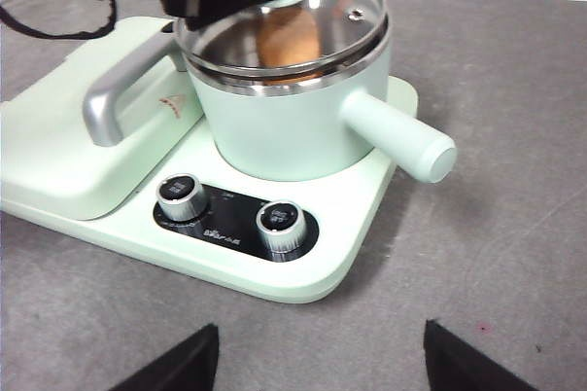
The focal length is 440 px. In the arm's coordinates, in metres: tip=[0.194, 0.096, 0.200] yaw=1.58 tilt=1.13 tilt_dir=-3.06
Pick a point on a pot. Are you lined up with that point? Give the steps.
Pot: pixel (293, 117)
Going straight down, the gripper lands: below the picture
Error right in the picture ≈ -0.028 m
Error up in the picture ≈ 0.202 m
Picture right, in the arm's axes = (cos(yaw), sin(yaw)) = (cos(1.58), sin(1.58)) = (-0.009, 1.000)
Picture up, in the arm's axes = (-sin(yaw), cos(yaw)) = (-1.000, -0.009)
Move = error right × picture right + error up × picture up = -0.028 × (-0.009, 1.000) + 0.202 × (-1.000, -0.009) = (-0.202, -0.030) m
Goal = tip + move = (0.194, 0.096) + (-0.202, -0.030) = (-0.008, 0.066) m
Length of the move = √((-0.202)² + (-0.030)²) = 0.204 m
Lined up (within 0.02 m)? 0.204 ≥ 0.02, so no
